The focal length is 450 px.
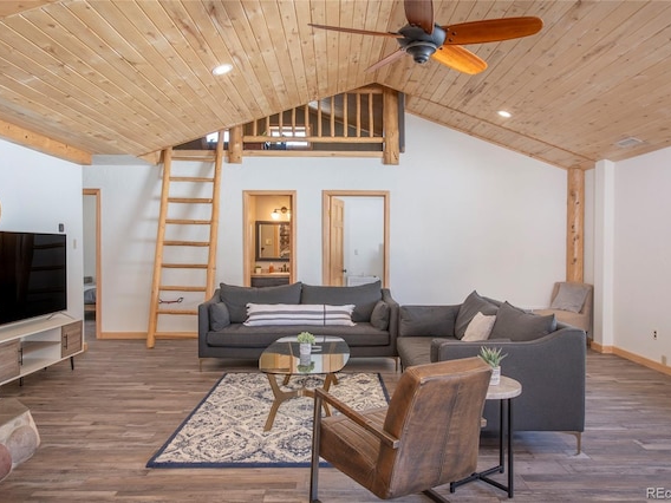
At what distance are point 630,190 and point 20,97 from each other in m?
6.19

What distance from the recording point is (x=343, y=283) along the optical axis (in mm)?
8514

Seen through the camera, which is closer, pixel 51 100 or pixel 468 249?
pixel 51 100

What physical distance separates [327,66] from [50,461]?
171 inches

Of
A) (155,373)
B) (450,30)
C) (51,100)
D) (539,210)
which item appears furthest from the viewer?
(539,210)

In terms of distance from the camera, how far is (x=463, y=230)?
21.3ft

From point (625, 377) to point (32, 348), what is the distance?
599cm

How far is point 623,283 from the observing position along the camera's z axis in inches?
214

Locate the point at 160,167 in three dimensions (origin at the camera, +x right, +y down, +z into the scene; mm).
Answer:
(-2488, -1199, 6503)

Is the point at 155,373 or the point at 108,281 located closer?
the point at 155,373

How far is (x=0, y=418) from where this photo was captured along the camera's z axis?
2800 millimetres

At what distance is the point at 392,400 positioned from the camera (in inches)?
77.4

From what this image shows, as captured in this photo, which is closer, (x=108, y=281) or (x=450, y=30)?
(x=450, y=30)

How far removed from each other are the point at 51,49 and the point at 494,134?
509 cm

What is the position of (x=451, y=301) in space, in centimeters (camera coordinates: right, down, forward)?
(168, 72, 650)

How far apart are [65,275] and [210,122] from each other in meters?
2.38

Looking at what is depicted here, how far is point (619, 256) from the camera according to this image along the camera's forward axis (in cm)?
550

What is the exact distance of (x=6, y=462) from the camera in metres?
2.66

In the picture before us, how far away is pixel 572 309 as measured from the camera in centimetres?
599

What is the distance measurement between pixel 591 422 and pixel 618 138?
122 inches

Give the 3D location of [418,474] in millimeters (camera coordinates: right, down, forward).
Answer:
(368, 983, 1997)

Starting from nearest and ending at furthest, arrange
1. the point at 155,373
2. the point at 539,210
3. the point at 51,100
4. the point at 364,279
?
the point at 51,100 → the point at 155,373 → the point at 539,210 → the point at 364,279

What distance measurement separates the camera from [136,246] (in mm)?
6503
